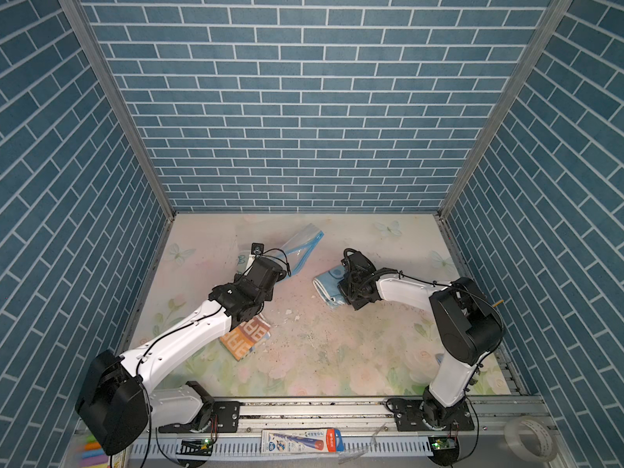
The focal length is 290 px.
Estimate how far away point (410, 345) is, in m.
0.883
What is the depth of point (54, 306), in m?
0.676
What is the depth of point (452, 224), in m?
1.236
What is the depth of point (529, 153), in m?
0.819
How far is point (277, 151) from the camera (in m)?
1.040
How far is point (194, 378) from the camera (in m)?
0.819
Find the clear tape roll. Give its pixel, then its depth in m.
(532, 438), 0.733 m
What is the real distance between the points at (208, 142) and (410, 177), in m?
0.778
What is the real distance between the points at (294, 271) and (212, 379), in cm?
38.5
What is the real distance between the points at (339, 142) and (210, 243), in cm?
61.7
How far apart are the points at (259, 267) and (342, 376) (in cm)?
45.1
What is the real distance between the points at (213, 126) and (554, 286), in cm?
109.1
